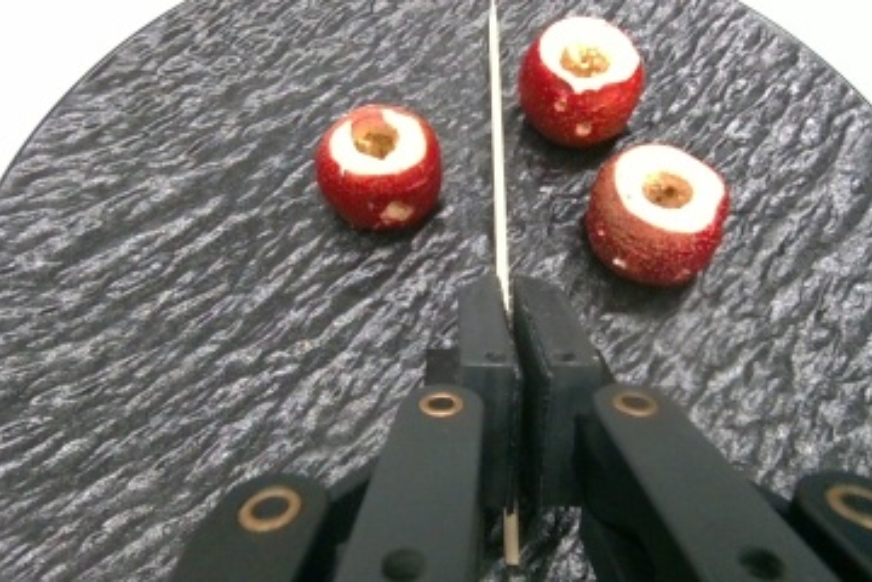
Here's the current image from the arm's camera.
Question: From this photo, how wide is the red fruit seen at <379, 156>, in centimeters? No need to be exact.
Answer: approx. 3 centimeters

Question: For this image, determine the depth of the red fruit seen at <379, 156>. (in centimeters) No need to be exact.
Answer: approx. 12 centimeters

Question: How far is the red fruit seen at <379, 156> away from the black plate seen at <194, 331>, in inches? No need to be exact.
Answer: approx. 2 inches

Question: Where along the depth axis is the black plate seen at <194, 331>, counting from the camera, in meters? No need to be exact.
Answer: approx. 0.11 meters

